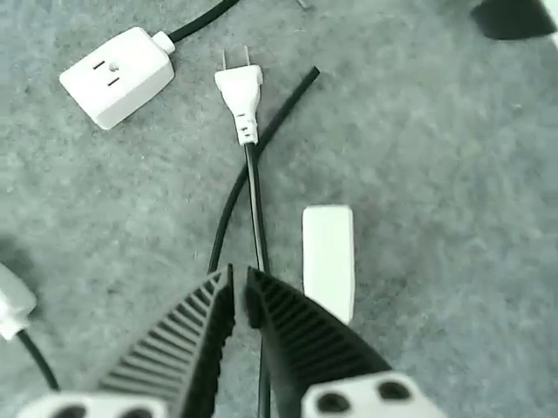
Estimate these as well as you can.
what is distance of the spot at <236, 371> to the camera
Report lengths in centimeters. 18.9 cm
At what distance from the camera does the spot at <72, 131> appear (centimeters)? 21.4 cm
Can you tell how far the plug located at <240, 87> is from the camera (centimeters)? 20.2 cm
